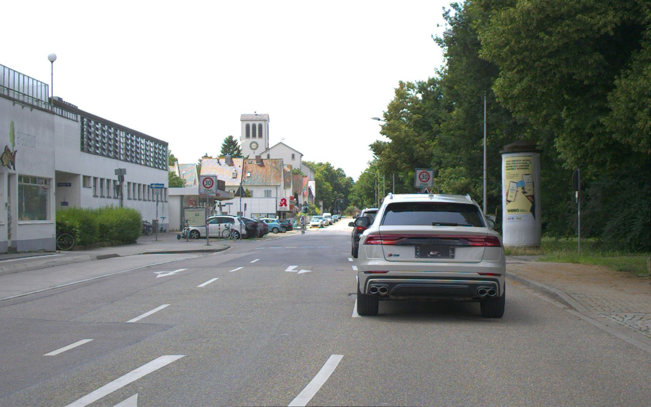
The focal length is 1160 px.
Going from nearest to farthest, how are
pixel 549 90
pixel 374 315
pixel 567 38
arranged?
pixel 374 315 < pixel 567 38 < pixel 549 90

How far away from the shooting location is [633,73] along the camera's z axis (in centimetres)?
2452

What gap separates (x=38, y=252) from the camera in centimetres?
3613

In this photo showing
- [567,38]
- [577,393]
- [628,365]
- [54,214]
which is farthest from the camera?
[54,214]

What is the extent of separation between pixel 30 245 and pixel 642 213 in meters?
20.5

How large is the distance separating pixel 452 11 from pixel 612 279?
71.9 ft

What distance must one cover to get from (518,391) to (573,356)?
250 cm

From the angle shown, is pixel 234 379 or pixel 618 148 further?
pixel 618 148

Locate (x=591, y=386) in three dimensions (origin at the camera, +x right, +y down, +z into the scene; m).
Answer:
(2.26, 1.56, 9.78)

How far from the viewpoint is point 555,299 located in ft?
63.3

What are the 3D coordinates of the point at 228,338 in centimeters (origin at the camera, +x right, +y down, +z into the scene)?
(-106, 155, 1299)

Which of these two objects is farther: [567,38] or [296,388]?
[567,38]

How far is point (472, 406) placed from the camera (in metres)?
8.61

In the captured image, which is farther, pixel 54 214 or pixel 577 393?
pixel 54 214

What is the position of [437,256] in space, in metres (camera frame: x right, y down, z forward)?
(1.42, 0.71, 14.49)

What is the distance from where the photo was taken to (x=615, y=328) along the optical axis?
48.1ft

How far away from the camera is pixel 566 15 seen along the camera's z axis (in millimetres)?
22457

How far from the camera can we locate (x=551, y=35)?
75.0ft

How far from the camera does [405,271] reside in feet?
47.7

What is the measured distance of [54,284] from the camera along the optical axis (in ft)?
80.7

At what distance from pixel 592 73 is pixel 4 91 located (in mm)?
19315

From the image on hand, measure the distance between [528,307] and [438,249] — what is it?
379 cm

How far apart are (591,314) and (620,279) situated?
6.32 m
